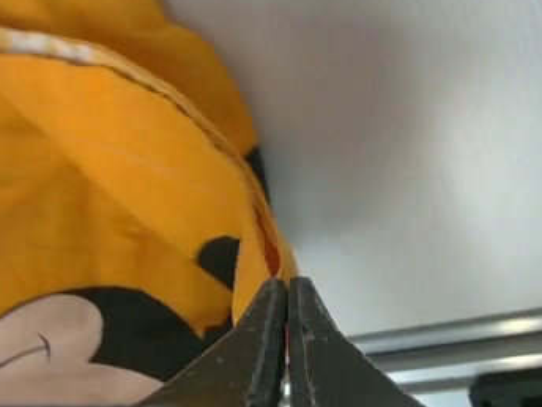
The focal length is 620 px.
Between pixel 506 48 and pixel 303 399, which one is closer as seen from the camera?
pixel 303 399

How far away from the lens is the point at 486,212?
336 millimetres

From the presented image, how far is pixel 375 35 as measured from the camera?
0.323m

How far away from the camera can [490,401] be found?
374mm

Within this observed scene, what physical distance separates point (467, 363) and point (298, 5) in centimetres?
23.6

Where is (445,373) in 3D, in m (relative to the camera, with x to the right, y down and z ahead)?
(0.110, 0.107, 0.386)

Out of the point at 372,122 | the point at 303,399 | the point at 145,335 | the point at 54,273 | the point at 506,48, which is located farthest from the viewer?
the point at 54,273

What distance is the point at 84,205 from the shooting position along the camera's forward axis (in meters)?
0.425

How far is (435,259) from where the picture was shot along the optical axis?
0.359m

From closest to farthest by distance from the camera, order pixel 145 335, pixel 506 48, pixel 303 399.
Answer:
pixel 303 399 < pixel 506 48 < pixel 145 335

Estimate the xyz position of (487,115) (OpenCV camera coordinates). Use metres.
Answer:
(0.113, -0.046, 0.316)

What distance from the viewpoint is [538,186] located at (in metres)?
0.319

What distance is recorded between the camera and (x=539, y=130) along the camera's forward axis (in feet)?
1.011

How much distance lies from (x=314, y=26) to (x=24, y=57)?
156 mm

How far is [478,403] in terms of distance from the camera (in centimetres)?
37.8

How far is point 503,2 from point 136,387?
28.7 cm

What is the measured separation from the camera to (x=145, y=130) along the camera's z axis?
31.3 centimetres

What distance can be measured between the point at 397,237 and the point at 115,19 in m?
0.206

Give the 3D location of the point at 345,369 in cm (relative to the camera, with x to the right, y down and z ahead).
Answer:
(1.1, 2.4, 8.7)

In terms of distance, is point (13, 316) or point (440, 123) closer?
point (440, 123)

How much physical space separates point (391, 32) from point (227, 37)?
97mm

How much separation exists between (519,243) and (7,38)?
30.2cm
